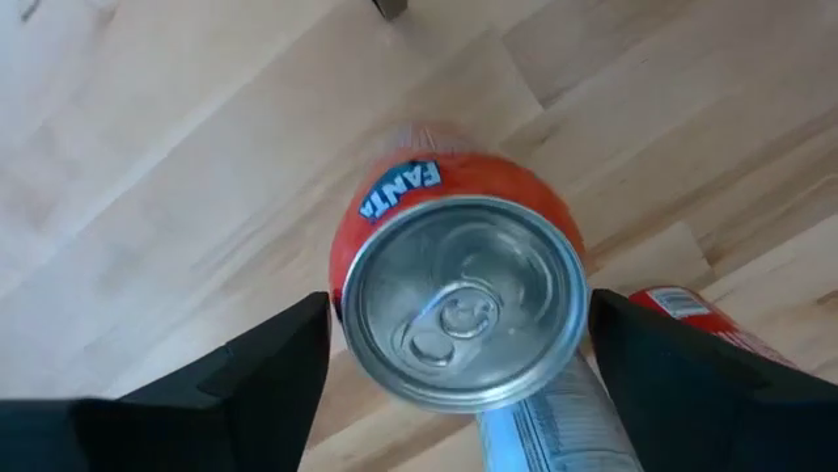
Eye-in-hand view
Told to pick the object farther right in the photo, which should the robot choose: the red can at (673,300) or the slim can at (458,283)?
the red can
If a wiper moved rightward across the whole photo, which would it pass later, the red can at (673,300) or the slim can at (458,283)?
the red can
